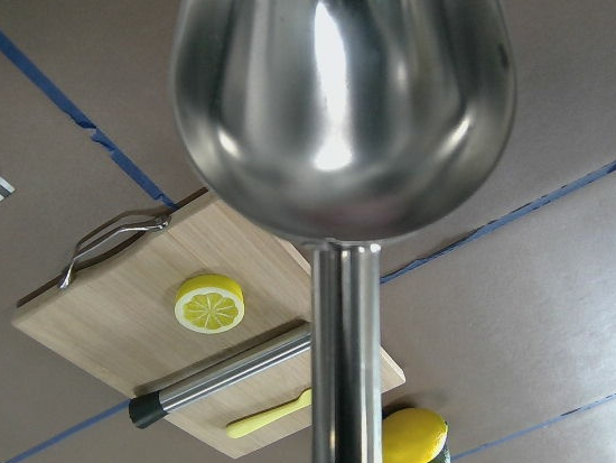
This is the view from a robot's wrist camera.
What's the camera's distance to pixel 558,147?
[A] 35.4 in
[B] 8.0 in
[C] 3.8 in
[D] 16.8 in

[D] 16.8 in

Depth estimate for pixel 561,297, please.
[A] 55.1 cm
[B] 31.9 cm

[A] 55.1 cm

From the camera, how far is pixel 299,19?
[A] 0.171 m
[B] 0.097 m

[B] 0.097 m

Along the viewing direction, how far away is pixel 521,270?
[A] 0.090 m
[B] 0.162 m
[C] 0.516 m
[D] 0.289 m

[C] 0.516 m

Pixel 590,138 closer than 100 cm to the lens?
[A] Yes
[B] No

[A] Yes

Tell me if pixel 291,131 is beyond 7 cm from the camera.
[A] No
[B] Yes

[B] Yes

